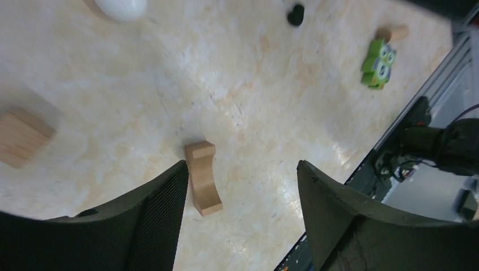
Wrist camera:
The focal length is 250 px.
Input: In this picture, how far from the camera is the curved tan block located at 200,151? (in cm) A rough figure will do. Say it as you would aloud.
Output: twenty-four centimetres
Input: How long does the green owl located at 381,53 measure from end to end? (in cm) A rough figure will do. Say it as you would aloud.
Output: seven centimetres
